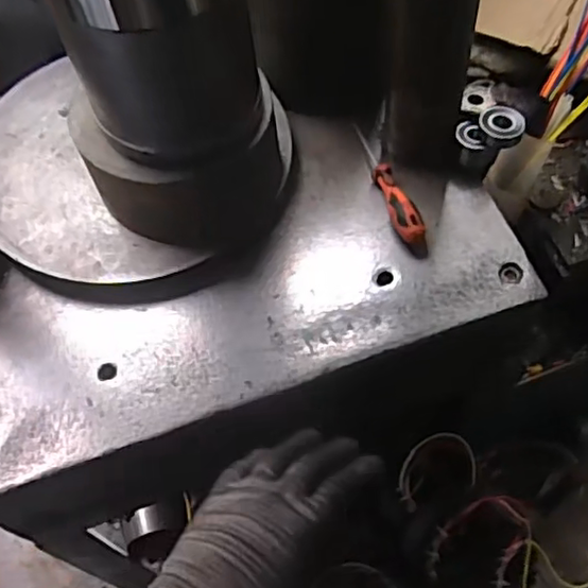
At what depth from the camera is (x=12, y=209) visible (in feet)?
1.901

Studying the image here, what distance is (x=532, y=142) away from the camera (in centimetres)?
62.3

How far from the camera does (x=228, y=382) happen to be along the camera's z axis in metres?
0.499

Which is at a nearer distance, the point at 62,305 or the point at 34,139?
the point at 62,305

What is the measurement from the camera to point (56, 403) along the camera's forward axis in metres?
0.503

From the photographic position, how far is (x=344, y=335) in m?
0.513

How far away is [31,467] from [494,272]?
380 millimetres

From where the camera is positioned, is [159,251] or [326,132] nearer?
[159,251]

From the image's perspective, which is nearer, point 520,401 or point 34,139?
point 34,139

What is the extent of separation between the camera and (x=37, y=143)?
0.619 m

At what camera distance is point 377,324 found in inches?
20.31

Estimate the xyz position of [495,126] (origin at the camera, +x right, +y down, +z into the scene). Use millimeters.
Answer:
(175, -141, 570)

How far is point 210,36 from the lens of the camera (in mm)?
446

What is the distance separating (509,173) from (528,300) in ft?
0.568

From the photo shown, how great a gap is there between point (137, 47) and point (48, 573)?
725 mm

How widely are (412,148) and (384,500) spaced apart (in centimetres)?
38.7

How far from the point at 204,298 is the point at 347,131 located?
8.31 inches

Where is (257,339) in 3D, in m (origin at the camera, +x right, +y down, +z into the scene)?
(-0.026, 0.037, 0.517)

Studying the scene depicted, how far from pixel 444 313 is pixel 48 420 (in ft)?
1.007

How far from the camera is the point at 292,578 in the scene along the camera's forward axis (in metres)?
0.365

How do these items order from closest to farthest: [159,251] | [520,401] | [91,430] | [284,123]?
[91,430]
[159,251]
[284,123]
[520,401]

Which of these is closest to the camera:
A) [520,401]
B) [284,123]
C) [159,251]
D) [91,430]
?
[91,430]

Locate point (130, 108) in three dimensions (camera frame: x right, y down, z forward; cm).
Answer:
(-10.3, -11.7, 46.6)
